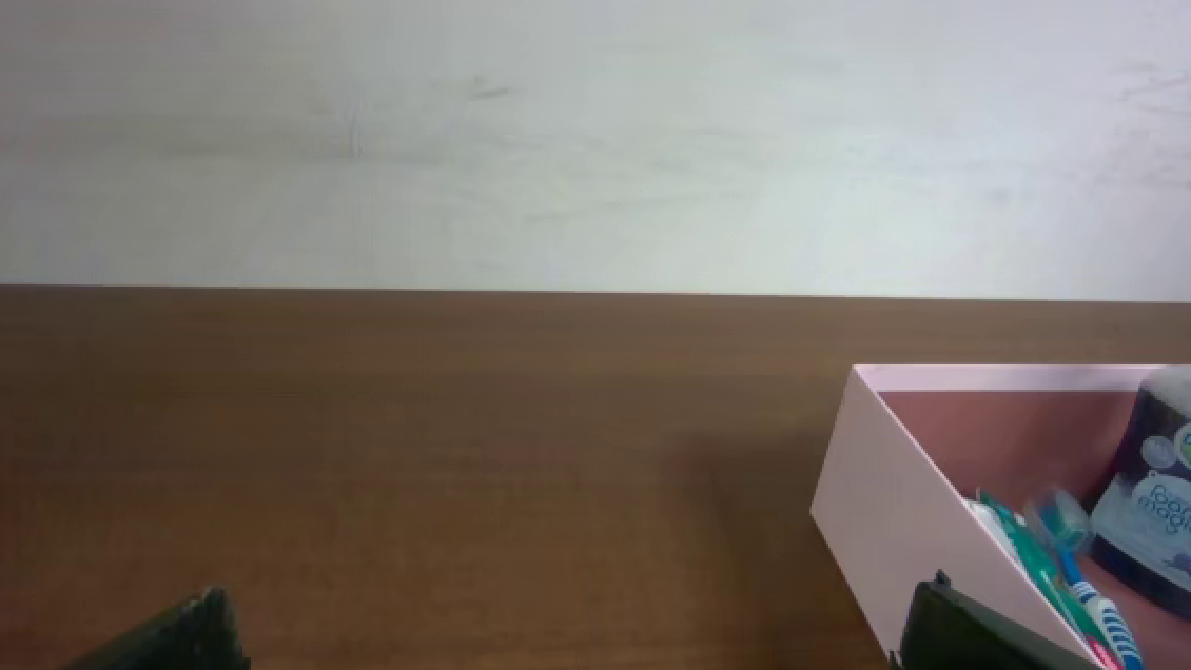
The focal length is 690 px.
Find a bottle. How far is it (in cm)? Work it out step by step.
Pixel: (1173, 508)
Edges: (1170, 367), (1170, 609)
Apparent span = 609 - 367 = 242 px
Real span ≈ 11.1 cm
Depth = focal length * real span / apparent span = 690 * 11.1 / 242 = 31.6 cm
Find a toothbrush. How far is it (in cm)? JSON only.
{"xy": [1097, 603], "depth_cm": 30.6}
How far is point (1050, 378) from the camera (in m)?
0.334
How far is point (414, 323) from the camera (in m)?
0.566
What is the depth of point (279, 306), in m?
0.587
